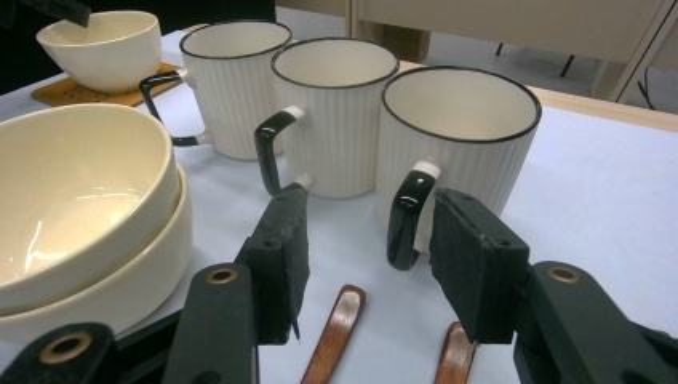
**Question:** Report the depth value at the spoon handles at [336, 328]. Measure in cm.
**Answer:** Approx. 18.9 cm

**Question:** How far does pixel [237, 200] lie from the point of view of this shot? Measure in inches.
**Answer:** Approx. 10.8 in

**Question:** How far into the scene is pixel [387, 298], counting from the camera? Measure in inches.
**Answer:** Approx. 8.3 in

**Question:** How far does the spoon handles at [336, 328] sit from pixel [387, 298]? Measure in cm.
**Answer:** Approx. 3.8 cm

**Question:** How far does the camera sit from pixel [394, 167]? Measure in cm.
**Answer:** Approx. 19.8 cm

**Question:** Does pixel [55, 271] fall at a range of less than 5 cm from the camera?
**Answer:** No

